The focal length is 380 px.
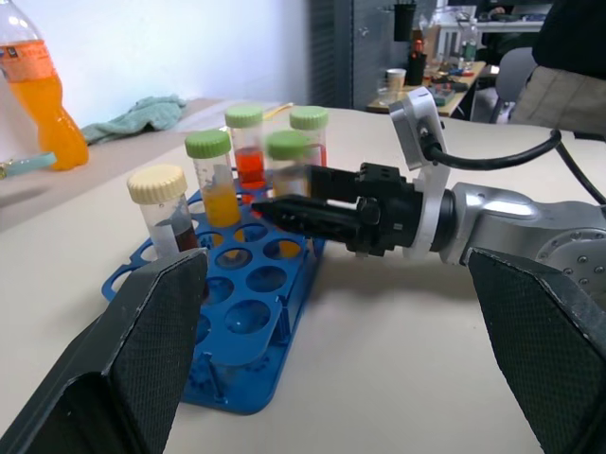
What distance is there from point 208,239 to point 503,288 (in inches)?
10.03

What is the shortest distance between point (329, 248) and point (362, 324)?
0.098m

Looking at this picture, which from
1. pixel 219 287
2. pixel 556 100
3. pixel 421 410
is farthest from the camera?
pixel 556 100

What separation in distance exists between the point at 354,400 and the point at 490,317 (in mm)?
149

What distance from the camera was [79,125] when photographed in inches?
27.48

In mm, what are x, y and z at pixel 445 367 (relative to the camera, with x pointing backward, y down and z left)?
(-231, 85, -87)

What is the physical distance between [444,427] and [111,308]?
19.6 centimetres

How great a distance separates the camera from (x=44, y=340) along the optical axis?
0.280m

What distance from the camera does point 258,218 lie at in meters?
0.320

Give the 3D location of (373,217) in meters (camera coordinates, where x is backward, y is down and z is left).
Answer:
(-0.249, -0.008, -0.046)

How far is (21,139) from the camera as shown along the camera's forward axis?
0.598 meters

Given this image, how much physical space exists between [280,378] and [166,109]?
27.36 inches

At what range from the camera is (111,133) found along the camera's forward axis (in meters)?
0.695

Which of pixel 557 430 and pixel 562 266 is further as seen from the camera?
pixel 562 266

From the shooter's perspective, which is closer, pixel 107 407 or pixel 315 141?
pixel 107 407

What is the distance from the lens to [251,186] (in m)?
0.370

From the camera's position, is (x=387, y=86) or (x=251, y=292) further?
(x=387, y=86)

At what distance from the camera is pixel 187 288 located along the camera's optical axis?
87 mm

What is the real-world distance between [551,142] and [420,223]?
9.0cm

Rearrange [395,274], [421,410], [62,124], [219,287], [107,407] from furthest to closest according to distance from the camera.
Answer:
1. [62,124]
2. [395,274]
3. [219,287]
4. [421,410]
5. [107,407]

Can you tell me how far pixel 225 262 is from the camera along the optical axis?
0.275m

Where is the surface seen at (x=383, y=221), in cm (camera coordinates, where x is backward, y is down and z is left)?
(-25.2, -0.5, -5.3)

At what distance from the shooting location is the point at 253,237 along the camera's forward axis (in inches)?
12.03
